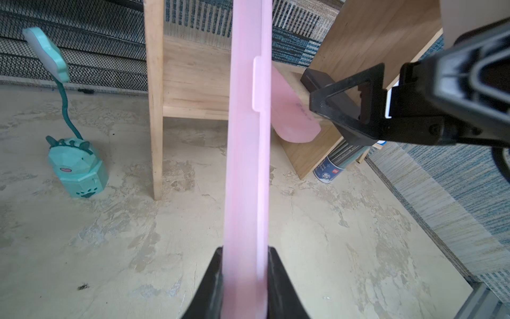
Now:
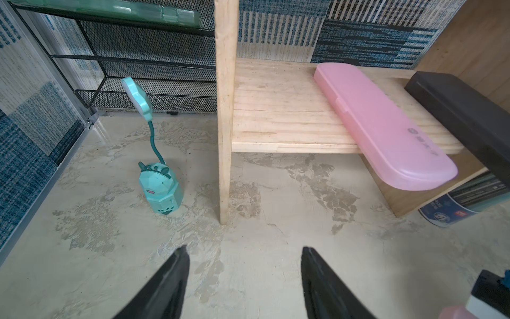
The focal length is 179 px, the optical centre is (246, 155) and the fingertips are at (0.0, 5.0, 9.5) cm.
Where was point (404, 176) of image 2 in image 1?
[290, 133]
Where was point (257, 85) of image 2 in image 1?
[186, 63]
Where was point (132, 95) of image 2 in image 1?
[43, 48]
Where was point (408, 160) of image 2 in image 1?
[294, 122]
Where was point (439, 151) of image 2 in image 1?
[312, 117]
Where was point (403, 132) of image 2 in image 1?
[293, 105]
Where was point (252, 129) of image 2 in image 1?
[182, 97]
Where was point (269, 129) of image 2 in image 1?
[197, 98]
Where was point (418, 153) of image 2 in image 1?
[300, 118]
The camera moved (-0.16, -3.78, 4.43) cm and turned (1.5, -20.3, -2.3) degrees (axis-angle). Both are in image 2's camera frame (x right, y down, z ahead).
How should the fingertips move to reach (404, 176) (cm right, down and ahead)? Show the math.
Same point in image 1: (290, 133)
Lens distortion: small
With the camera's turn undone = (290, 133) rotated by (-1.5, 20.3, 2.3) degrees = (368, 138)
Shift in y = 138 - 176 = -38 px
Pixels from centre = 138 - 155 = -17 px
Depth = (focal length × move down - pixels from centre × move ahead) / shift = (179 × (-3.78) - (-17) × 4.43) / (-38) = (-676.62 - (-75.31)) / (-38) = -601.31 / (-38) = 15.8 cm
Right of the camera = (x - centre x) × depth / focal length = (404 - 246) × 15.8 / 179 = 13.9 cm
Down from the camera = (y - centre y) × depth / focal length = (176 - 155) × 15.8 / 179 = 1.9 cm
From the fingertips = (right, down, depth) - fingertips = (13.9, 1.9, 15.8) - (0.0, 5.0, 9.5) = (13.9, -3.1, 6.3) cm
Is that point where the fingertips would close? no
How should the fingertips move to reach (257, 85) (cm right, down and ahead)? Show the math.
Same point in image 1: (186, 63)
Lens distortion: small, but non-square pixels can throw off triangulation
Estimated depth ≈ 26.4 cm
Right of the camera ≈ 1.7 cm
Down from the camera ≈ -9.6 cm
From the fingertips = (right, down, depth) - fingertips = (1.7, -9.6, 26.4) - (0.0, 5.0, 9.5) = (1.7, -14.6, 16.9) cm
Is that point where the fingertips would close? no
